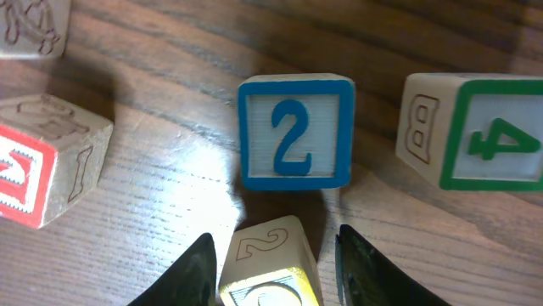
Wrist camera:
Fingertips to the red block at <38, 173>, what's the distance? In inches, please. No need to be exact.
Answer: About 3 inches.
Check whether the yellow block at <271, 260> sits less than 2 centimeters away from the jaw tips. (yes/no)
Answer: yes
